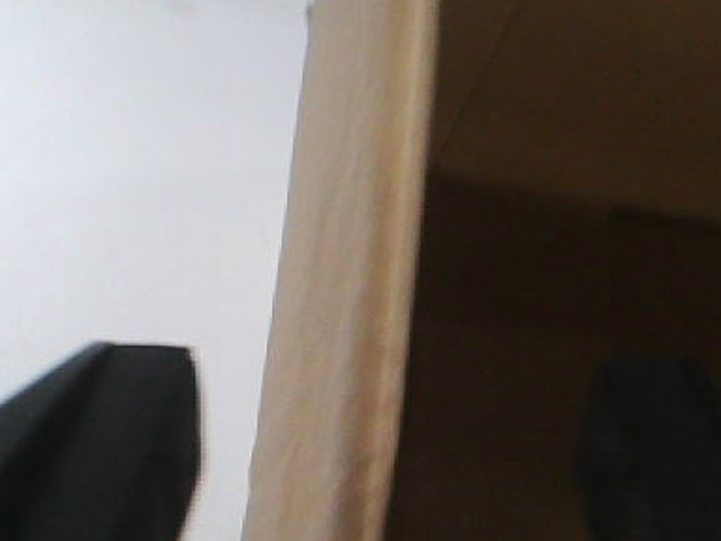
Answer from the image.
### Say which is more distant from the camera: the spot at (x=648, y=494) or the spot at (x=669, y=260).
The spot at (x=669, y=260) is farther.

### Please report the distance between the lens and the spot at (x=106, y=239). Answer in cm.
I'd say 41.2 cm.

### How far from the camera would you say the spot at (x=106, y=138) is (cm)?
About 43.5 cm.

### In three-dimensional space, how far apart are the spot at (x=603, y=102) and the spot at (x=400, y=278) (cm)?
roughly 28.1 cm

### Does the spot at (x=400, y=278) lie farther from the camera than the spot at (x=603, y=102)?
no

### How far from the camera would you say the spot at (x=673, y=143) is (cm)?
It's 39.4 cm away.

